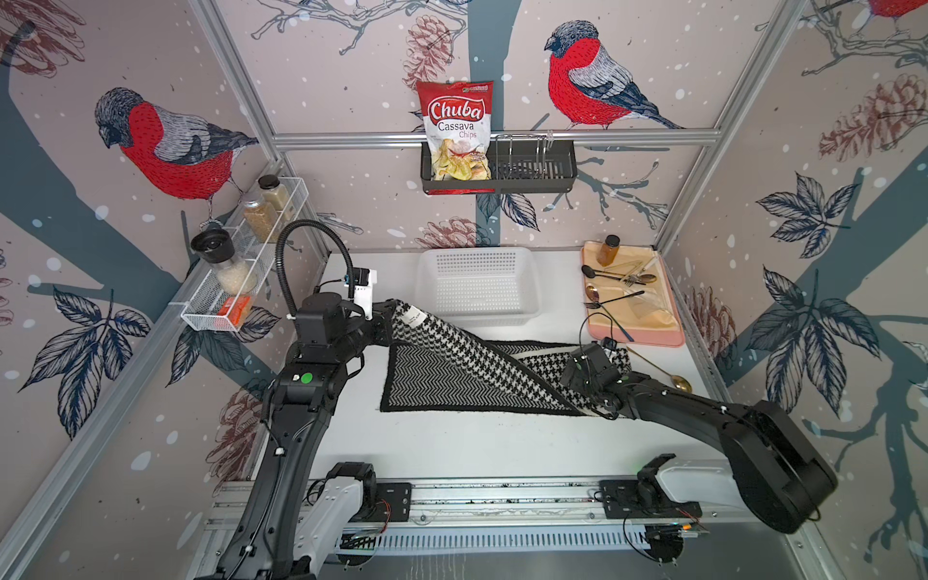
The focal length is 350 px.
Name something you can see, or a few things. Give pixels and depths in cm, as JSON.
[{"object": "black spoon on tray", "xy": [587, 271], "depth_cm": 115.0}, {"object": "copper spoon on tray", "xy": [591, 292], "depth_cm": 108.1}, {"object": "beige cutting board", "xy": [634, 290], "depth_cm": 111.1}, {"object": "amber bottle on tray", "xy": [607, 253], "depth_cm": 114.6}, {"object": "iridescent spoon on tray", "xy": [644, 277], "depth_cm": 113.1}]
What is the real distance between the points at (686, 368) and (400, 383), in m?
0.764
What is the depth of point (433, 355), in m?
0.841
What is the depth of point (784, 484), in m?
0.419
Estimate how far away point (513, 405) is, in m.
0.879
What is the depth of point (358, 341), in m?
0.593
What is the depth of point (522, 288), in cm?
112.4
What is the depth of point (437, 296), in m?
1.109
